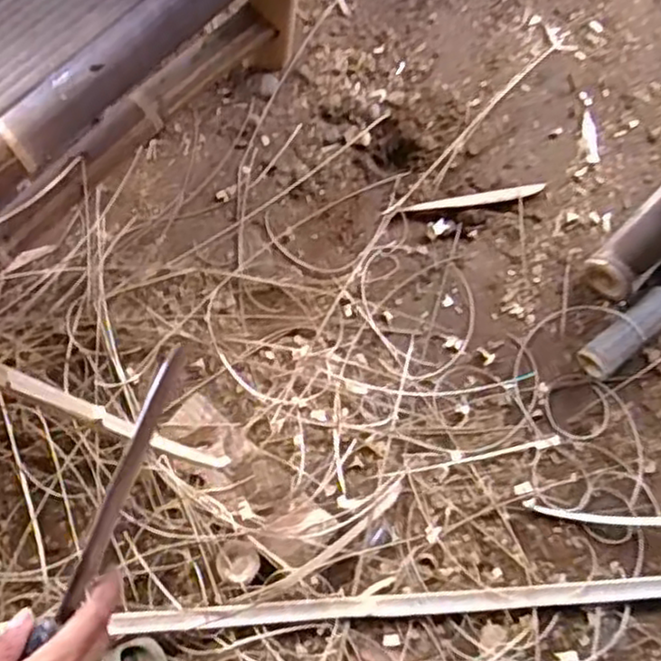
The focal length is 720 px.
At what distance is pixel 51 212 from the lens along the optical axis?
1048 millimetres

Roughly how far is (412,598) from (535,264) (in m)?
0.570

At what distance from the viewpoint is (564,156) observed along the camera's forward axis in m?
1.286

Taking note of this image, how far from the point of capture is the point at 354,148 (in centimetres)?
125.1

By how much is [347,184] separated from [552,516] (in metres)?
0.625

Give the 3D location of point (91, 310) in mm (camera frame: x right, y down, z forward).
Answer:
(-380, -32, 1131)

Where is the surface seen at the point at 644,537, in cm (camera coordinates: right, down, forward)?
(47.4, 31.4, 113.8)

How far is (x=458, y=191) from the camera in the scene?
1.255 m

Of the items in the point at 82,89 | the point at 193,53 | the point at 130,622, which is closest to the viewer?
the point at 82,89

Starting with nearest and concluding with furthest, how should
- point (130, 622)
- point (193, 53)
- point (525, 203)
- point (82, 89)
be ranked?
point (82, 89) → point (130, 622) → point (193, 53) → point (525, 203)

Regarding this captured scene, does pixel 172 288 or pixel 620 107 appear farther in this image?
pixel 620 107

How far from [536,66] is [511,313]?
46.4 cm

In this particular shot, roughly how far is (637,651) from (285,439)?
1.945ft

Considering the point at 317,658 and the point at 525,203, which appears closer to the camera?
the point at 317,658

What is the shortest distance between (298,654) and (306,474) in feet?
0.826

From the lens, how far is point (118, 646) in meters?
1.014

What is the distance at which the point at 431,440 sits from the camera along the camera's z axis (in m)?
1.140

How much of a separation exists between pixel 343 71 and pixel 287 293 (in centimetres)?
42.4

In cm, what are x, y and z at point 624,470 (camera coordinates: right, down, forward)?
(45.2, 21.6, 115.4)

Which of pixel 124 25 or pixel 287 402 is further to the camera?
pixel 287 402

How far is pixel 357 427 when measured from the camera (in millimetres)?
1135

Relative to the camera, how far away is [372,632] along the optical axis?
1058 millimetres

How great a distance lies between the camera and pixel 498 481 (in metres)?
1.143
